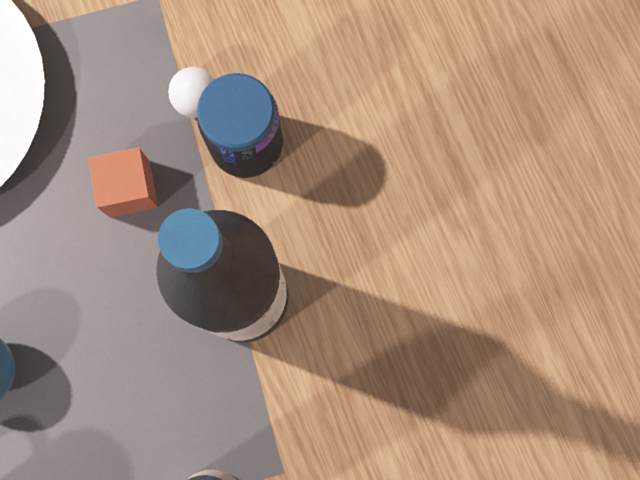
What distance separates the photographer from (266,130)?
63.7cm

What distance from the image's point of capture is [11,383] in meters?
0.672

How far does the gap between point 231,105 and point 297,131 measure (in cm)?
10.6

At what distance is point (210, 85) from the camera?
0.642 meters

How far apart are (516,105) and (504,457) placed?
302 mm

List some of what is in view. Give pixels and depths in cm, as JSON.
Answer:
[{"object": "block", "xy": [123, 182], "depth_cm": 68.2}, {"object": "jar", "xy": [240, 125], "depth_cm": 63.7}]

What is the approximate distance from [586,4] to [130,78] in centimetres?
41.4

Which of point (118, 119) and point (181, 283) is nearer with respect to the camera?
point (181, 283)

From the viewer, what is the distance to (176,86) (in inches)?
27.53

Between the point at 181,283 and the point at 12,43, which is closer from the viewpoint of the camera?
the point at 181,283

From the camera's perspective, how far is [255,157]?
2.182ft

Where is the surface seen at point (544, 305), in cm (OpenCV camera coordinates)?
(19.0, 5.5, 70.8)

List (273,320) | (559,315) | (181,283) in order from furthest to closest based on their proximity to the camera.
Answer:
(559,315)
(273,320)
(181,283)

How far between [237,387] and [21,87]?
1.046 ft

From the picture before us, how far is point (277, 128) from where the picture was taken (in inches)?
25.89

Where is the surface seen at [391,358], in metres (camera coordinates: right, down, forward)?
(0.060, 0.099, 0.701)

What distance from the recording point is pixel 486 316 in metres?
0.707

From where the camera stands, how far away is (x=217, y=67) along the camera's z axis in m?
0.744
